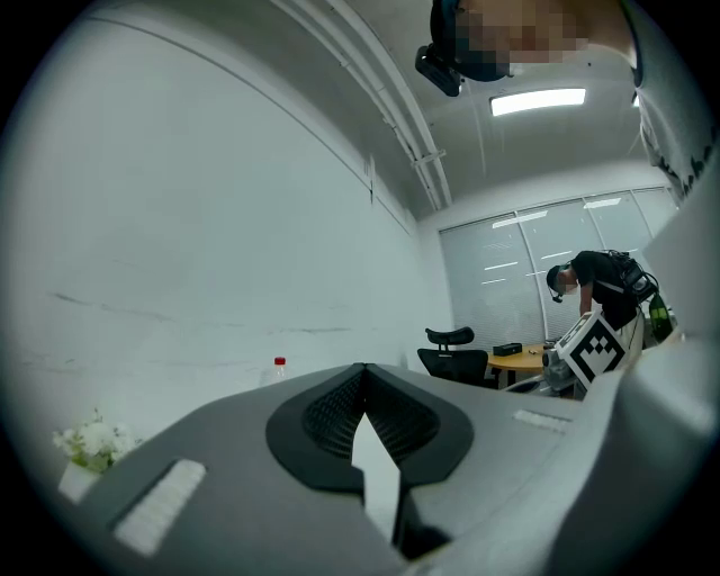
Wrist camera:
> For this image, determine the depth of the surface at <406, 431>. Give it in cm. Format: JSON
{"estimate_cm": 6.2}
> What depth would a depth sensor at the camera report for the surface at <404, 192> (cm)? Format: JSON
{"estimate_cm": 217.6}
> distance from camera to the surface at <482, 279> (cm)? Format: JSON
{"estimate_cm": 177.2}
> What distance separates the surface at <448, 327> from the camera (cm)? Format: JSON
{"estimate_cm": 186.1}
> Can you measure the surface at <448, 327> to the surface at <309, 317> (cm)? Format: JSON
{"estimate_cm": 178.8}
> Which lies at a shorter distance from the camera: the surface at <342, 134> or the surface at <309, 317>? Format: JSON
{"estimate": "surface at <309, 317>"}
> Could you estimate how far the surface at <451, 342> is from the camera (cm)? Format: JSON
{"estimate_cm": 100.9}
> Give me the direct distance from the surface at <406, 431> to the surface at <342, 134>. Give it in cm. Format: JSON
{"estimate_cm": 168.4}
